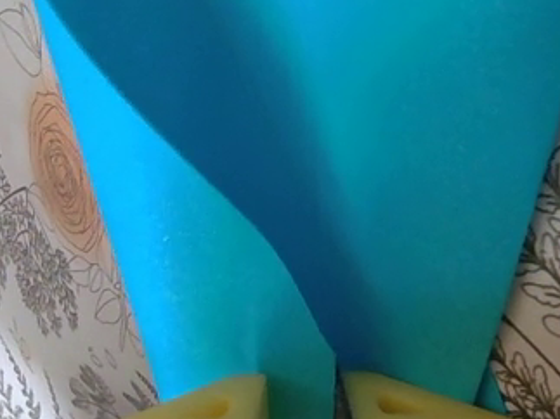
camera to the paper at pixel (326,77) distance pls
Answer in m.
0.074 m
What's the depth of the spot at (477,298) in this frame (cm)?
7.3 cm
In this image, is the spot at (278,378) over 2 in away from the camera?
Yes
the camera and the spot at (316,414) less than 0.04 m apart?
No
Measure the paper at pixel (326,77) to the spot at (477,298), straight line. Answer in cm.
2.9 cm
